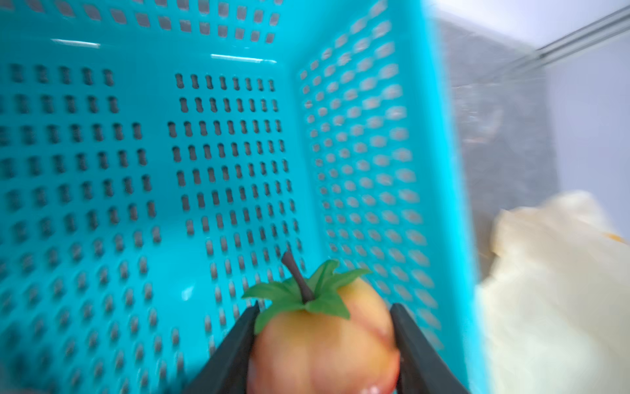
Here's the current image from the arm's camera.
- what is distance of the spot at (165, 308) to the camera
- 13.6 cm
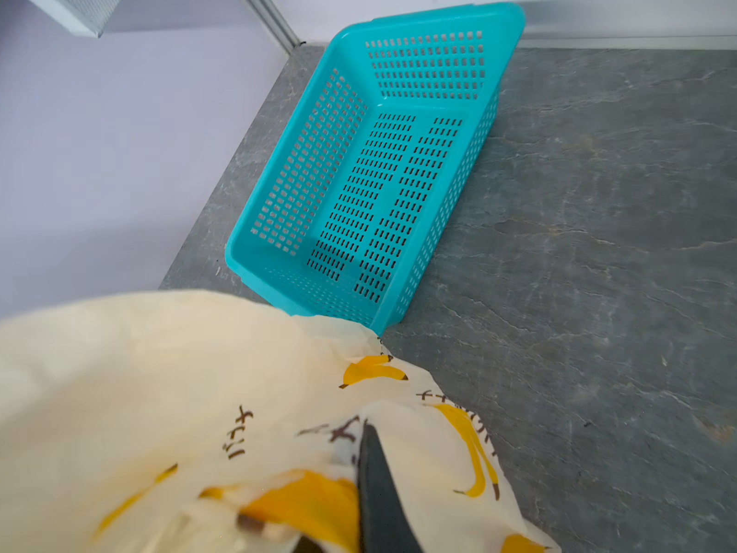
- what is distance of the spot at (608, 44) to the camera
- 35.0 cm
